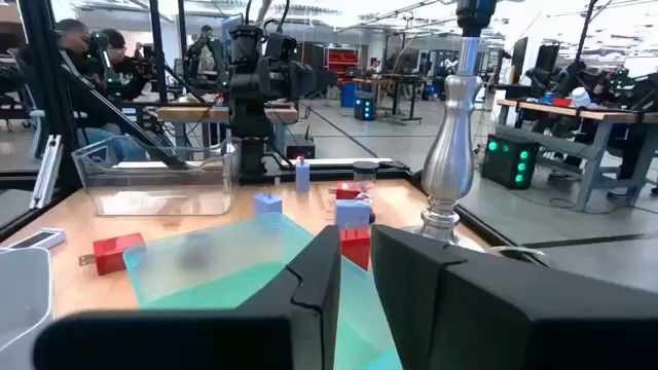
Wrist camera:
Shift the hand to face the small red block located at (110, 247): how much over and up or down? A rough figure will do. 11 in left, then 7 in down
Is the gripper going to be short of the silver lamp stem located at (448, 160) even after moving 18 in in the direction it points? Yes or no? No
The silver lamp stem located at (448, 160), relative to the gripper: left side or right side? Right
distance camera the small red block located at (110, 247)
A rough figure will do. 17 in
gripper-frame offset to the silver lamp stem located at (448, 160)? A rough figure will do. 5 in right, then 2 in down, then 11 in forward
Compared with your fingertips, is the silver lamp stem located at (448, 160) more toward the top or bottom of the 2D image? Top
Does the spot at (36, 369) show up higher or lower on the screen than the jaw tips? Lower
